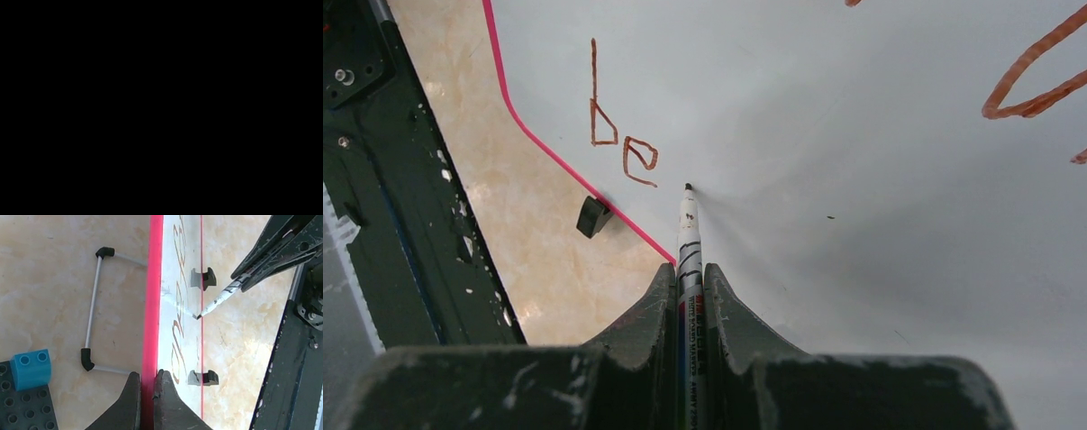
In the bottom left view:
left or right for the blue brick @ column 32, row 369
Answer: left
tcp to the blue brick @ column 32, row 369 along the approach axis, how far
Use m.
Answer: 0.089
